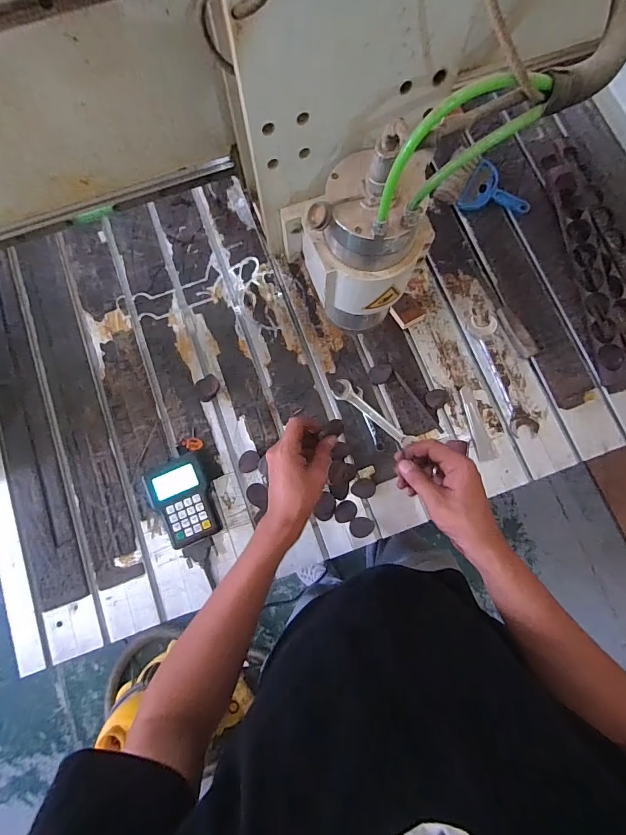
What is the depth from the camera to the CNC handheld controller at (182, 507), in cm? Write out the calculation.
Edge pixels: (166, 463), (201, 540)
Actual span across the view ~ 15.1 cm
Apparent span = sqrt((201 - 166)**2 + (540 - 463)**2) = 85 px
Focal length ~ 400 px
Depth = focal length * actual span / apparent span = 400 * 15.1 / 85 = 71.1 cm
